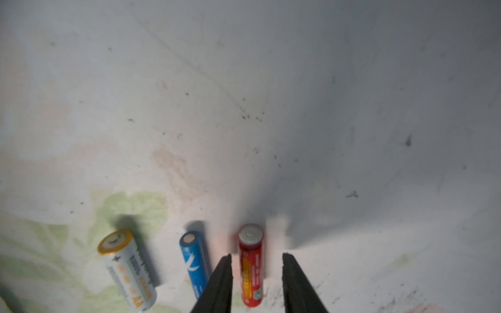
what sideways move puts the gripper in line with the red battery at (250, 265)? (in meters) Positive means right.
=> -0.001
what sideways move puts the gripper in line with the blue battery at (193, 260)? (in meters) Use signs: + is right.
=> -0.031
